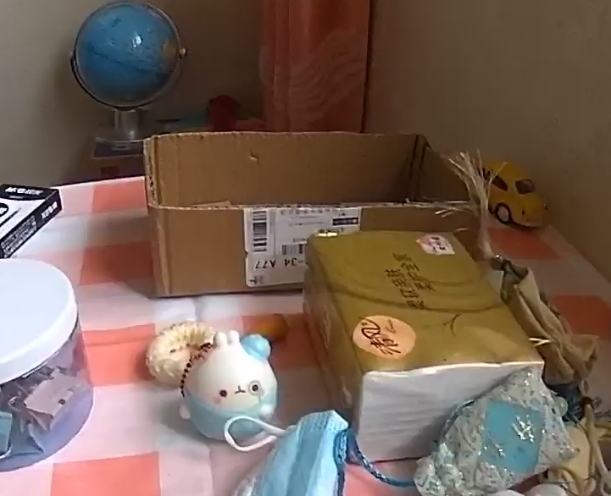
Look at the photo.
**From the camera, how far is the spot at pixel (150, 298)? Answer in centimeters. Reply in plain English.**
From the lens, the spot at pixel (150, 298) is about 41.9 centimeters away.

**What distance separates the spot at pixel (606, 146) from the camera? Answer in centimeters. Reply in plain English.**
The range from the camera to the spot at pixel (606, 146) is 49.0 centimeters.

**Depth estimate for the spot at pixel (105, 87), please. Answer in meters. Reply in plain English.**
The spot at pixel (105, 87) has a depth from the camera of 1.133 meters.

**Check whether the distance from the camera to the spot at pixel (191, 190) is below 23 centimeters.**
No

